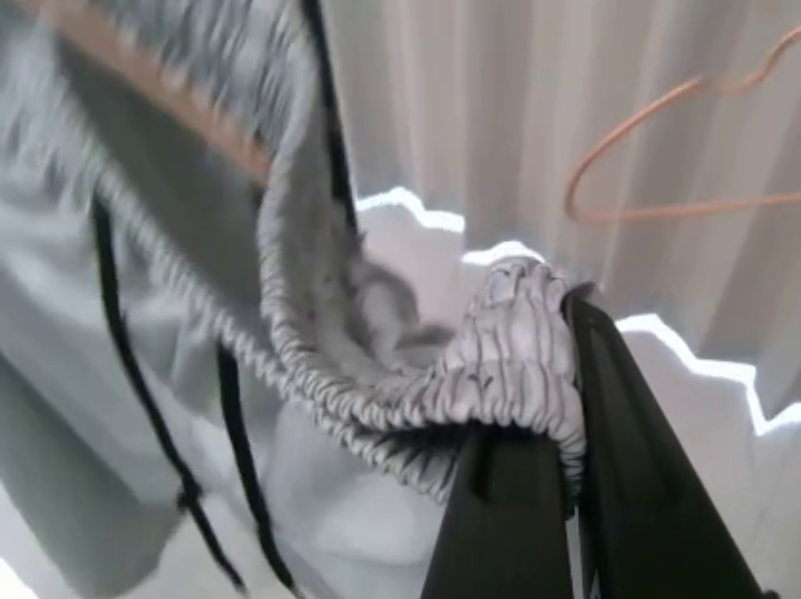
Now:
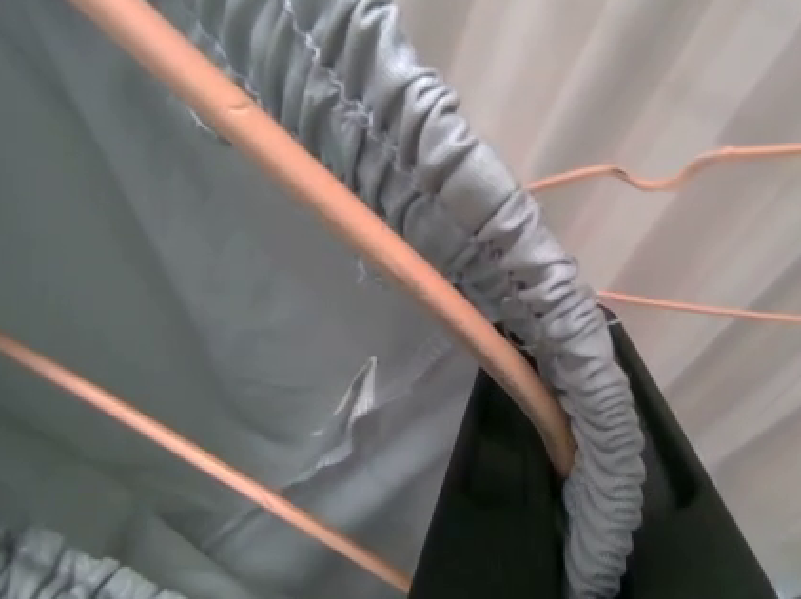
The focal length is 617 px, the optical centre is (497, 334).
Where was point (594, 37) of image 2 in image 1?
out of view
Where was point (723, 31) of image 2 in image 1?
out of view
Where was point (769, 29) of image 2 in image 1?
out of view
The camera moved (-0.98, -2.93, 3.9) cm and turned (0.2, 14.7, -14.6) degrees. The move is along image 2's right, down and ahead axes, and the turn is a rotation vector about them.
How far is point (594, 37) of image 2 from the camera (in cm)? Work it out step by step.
Match in image 1: out of view, so can't triangulate
Depth by eye: about 99.3 cm
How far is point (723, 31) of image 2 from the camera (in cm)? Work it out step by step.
Match in image 1: out of view, so can't triangulate
Depth by eye: about 88.3 cm
